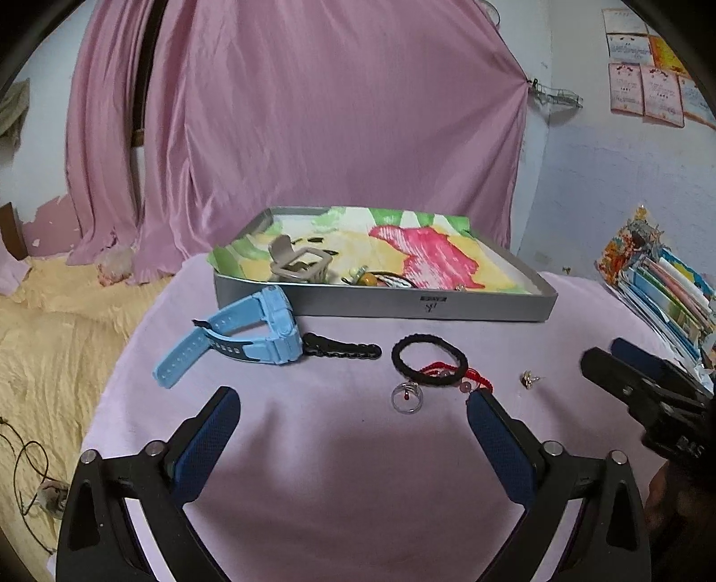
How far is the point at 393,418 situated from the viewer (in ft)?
0.50

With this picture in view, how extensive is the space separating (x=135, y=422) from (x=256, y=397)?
0.08 metres

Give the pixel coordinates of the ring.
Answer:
[406,396]

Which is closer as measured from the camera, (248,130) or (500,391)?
(500,391)

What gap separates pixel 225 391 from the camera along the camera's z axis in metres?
0.10

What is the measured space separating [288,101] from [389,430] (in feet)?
3.33

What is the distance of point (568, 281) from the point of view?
1.245ft

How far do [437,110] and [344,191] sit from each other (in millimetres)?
502

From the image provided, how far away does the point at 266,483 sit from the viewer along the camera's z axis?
11.1cm

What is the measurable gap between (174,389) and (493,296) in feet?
0.85

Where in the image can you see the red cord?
(478, 379)

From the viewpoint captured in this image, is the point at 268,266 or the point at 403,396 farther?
the point at 268,266

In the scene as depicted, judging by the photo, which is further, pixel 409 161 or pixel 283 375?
pixel 409 161

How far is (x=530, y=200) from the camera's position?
1.14 metres

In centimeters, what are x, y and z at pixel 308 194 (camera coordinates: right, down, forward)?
(-16.4, -42.3, 91.3)

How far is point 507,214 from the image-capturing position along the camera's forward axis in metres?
1.08

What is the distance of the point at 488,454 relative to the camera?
0.272 feet

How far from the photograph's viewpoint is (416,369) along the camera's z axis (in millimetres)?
188

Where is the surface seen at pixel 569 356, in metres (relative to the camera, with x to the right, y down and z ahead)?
(0.220, 0.045, 0.216)
